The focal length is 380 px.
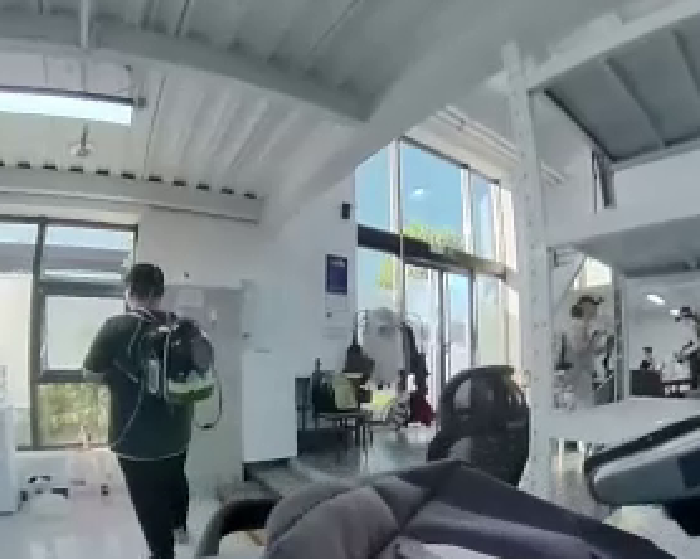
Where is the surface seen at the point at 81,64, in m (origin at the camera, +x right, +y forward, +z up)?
(-1.371, 1.703, 1.199)

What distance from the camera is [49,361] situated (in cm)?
296.6

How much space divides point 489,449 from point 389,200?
15.928ft

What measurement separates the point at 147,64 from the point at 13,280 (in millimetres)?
2609

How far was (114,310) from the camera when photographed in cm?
339.2

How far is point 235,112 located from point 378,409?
11.420ft

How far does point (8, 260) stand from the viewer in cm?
294.7

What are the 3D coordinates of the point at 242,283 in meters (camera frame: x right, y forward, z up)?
(-1.032, 3.631, -0.018)

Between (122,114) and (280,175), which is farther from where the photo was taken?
(280,175)

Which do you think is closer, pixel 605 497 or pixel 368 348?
pixel 605 497

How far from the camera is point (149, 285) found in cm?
182.9

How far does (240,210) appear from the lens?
3.92 meters

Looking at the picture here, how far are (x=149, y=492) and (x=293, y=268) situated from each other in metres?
2.83

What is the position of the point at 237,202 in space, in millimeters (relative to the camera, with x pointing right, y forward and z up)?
(-1148, 3917, 818)

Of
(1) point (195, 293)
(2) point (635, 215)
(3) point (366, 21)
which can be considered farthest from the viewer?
(1) point (195, 293)

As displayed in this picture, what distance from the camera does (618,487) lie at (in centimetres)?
17.6

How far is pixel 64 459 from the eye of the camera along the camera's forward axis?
2.61 metres

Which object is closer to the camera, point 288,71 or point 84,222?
point 288,71

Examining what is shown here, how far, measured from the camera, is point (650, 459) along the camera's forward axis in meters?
0.17

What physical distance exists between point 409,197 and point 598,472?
222.17 inches

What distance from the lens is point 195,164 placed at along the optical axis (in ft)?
10.91

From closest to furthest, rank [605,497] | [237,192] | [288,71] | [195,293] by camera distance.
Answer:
[605,497], [288,71], [195,293], [237,192]

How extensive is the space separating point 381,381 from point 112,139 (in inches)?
144.66
